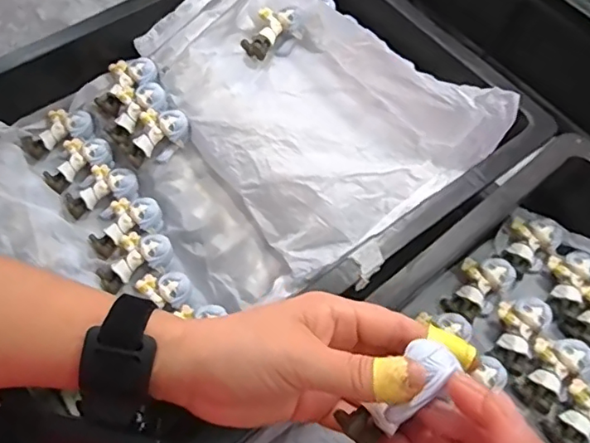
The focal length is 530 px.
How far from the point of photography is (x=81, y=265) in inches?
15.83

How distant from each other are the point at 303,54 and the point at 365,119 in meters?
0.09

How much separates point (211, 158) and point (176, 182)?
0.04m

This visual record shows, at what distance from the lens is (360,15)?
53.7cm

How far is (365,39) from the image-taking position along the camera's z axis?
0.43 m

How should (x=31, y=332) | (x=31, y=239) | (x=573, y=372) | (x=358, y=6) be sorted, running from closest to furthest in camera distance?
1. (x=31, y=332)
2. (x=31, y=239)
3. (x=573, y=372)
4. (x=358, y=6)

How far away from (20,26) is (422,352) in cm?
54.8

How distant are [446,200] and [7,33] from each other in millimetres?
496

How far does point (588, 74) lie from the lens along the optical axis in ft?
1.74

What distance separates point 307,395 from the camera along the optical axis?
28.5cm

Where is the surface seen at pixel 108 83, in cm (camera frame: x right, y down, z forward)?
(-17.6, -13.0, 46.7)

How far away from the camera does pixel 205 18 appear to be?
0.48 metres

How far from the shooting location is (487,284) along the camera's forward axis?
0.46 metres

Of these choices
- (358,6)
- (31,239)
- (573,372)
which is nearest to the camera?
(31,239)

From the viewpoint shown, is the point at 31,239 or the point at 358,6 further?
the point at 358,6

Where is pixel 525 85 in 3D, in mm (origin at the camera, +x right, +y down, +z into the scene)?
(230, -141, 586)

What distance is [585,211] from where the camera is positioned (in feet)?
1.79

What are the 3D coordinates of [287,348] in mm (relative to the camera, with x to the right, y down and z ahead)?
(-5, 57, 246)

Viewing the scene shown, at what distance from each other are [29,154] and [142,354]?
287 mm

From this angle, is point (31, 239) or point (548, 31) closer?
point (31, 239)

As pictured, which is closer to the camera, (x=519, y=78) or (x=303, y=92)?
(x=303, y=92)

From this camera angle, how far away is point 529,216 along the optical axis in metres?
0.51

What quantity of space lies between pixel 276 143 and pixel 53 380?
244 millimetres
